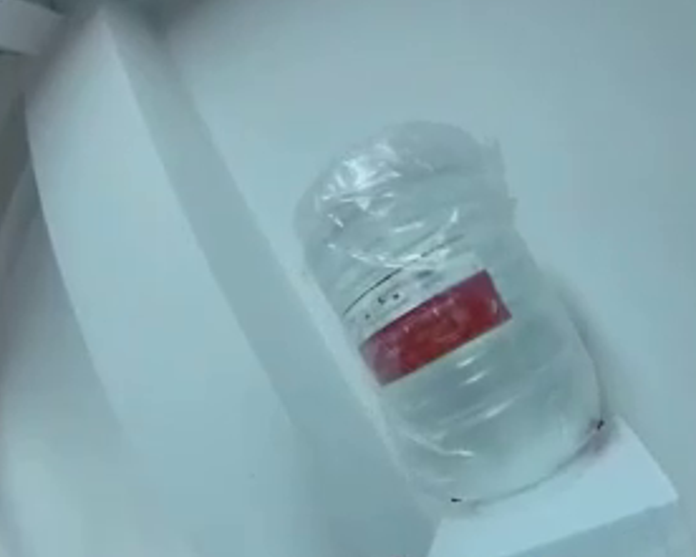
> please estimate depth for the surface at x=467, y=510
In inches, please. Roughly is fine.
17
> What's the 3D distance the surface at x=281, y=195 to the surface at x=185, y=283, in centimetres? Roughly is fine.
33
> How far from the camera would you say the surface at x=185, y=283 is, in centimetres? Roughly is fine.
83
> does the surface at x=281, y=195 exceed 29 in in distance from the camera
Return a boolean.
True
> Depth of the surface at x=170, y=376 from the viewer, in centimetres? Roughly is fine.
84
